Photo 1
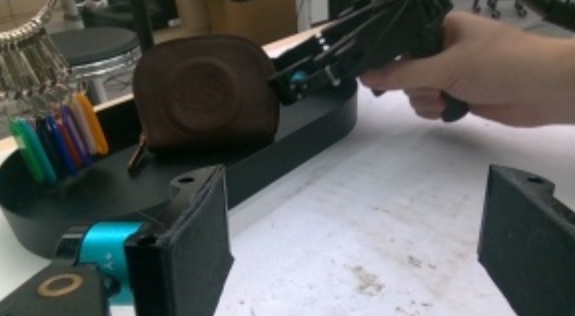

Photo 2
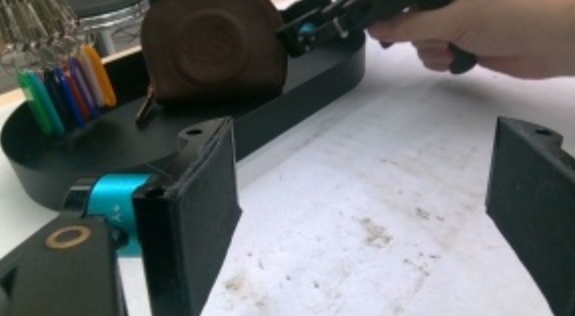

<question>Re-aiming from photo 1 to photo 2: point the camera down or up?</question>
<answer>Down.</answer>
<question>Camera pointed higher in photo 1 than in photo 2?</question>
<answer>Yes.</answer>
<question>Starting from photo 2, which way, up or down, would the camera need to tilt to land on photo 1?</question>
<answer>Up.</answer>
